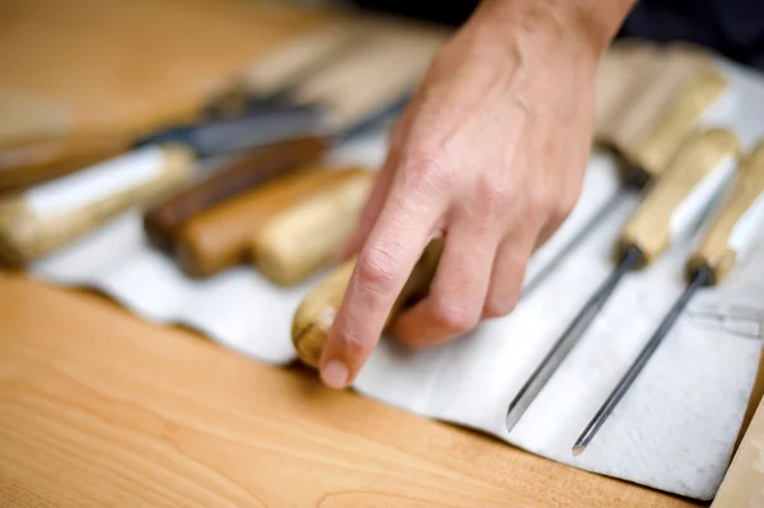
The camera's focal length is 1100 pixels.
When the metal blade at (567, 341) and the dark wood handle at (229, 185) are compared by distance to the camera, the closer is the metal blade.
